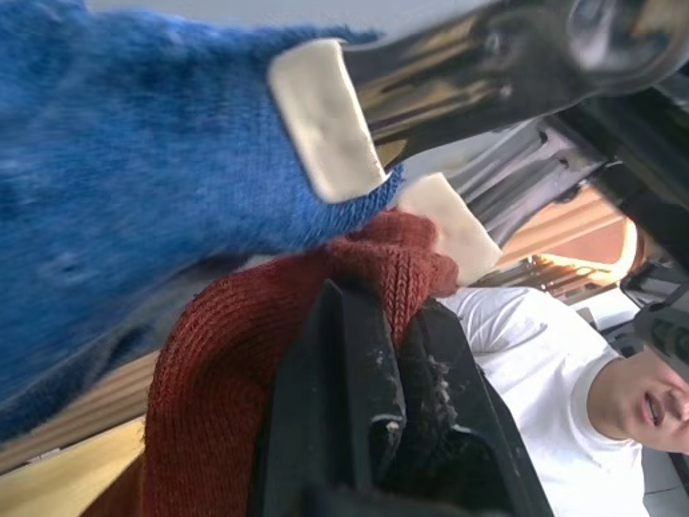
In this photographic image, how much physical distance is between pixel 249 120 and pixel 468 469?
2.23 inches

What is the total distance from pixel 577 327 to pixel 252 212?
3.050ft

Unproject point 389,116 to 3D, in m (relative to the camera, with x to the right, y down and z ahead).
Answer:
(0.007, -0.021, 0.080)

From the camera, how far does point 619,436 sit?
2.843 feet

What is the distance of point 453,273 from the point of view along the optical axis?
0.091 m

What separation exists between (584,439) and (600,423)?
0.038m

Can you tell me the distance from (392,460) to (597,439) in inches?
37.64

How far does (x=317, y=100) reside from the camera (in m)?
0.078

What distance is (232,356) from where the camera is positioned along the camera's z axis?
85mm

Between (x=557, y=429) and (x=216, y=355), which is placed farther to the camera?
(x=557, y=429)

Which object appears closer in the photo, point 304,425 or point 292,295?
point 304,425

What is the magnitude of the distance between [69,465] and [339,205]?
29.2 centimetres

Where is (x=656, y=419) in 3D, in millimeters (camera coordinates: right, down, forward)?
(484, 250, 821)

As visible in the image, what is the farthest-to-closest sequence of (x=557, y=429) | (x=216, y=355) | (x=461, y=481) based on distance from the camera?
(x=557, y=429)
(x=216, y=355)
(x=461, y=481)

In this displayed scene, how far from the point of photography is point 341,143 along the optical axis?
8.1 cm

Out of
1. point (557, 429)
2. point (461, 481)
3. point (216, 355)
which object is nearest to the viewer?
point (461, 481)

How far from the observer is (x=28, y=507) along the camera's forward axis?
0.862 ft

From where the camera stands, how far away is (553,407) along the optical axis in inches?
35.19

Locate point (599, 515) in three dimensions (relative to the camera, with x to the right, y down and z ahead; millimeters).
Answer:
(423, 427, 872)

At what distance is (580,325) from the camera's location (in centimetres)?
90.8

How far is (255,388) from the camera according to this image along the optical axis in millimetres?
87

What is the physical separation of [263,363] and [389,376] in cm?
2.9
